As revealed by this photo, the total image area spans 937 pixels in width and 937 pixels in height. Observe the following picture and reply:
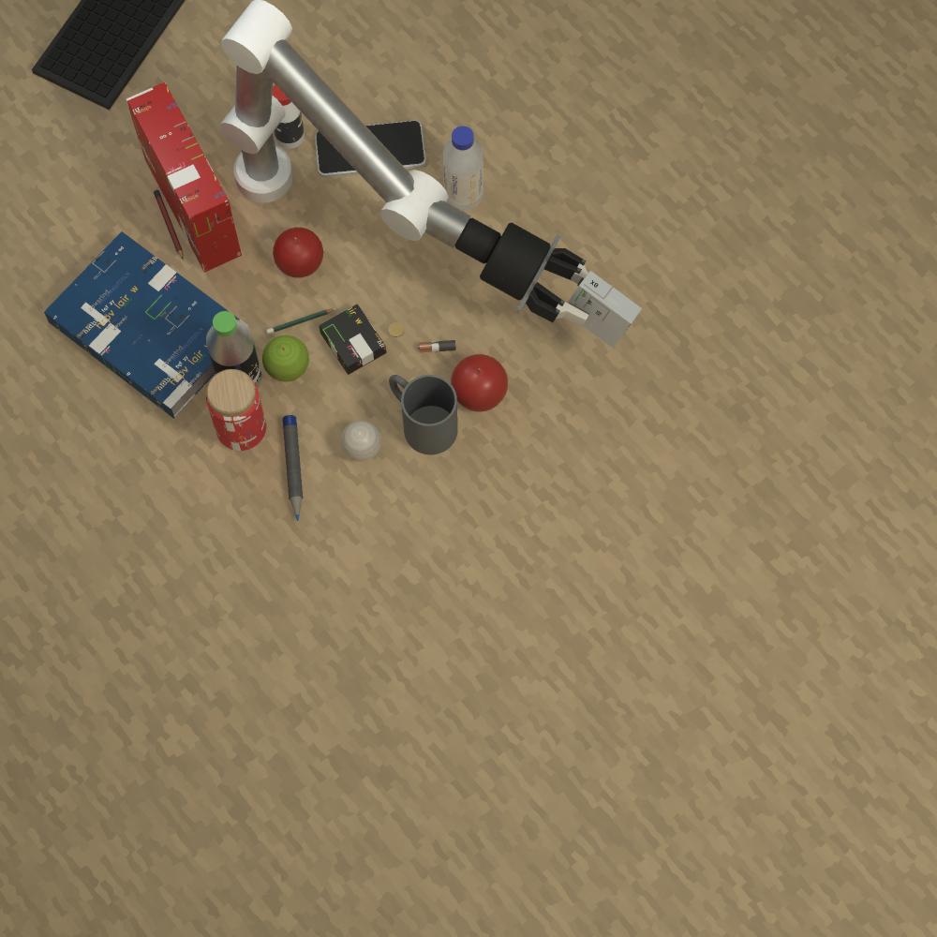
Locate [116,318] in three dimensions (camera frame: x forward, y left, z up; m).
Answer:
(2.764, 0.479, 0.205)

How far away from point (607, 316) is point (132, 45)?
2.819 ft

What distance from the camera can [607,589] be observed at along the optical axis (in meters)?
2.654

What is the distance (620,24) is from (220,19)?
586 mm

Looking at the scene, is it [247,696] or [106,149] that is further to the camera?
[106,149]

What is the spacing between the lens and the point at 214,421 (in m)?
2.657

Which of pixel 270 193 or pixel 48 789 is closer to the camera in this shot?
pixel 48 789

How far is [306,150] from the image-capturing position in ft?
9.495

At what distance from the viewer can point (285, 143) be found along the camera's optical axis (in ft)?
9.459

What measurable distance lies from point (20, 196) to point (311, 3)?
515 millimetres

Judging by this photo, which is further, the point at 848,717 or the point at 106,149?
the point at 106,149

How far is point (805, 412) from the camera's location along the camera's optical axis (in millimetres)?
2743

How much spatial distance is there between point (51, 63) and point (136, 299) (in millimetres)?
414

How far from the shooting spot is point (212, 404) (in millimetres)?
2612

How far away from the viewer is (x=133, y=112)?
2734mm

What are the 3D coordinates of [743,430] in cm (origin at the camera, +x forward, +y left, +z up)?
(273.4, -37.1, 5.1)

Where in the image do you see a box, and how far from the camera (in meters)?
(352,339), 2.758 meters

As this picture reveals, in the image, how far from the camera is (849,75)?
2.934 m
